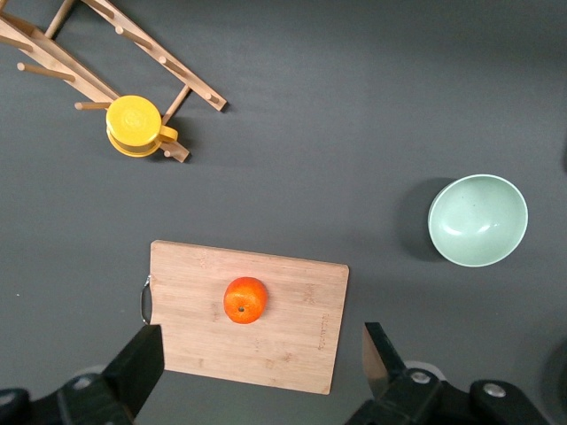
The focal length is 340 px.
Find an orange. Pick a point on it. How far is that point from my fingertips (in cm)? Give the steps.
Where the fingertips would meet: pixel (264, 346), depth ≈ 16.4 cm
Orange: pixel (246, 294), depth ≈ 52.1 cm
Forward = object depth − fingertip depth = 52.1 − 16.4 = 35.7 cm
Right of the fingertips ≈ -4.9 cm
Down from the fingertips ≈ 5.6 cm
Straight-line distance = √(forward² + right² + down²) = √(35.7² + (-4.9)² + 5.6²) = 36.5 cm
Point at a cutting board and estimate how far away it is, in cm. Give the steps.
Location: (286, 350)
Edges: (153, 304), (339, 330)
Size in the image = √((339 − 153)² + (330 − 304)²) = 188 px
Real size ≈ 32.1 cm
Depth = focal length × real size / size in the image = 340 × 32.1 / 188 = 58.1 cm
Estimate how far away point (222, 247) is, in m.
0.573
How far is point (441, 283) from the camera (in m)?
0.554
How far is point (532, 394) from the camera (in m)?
0.577
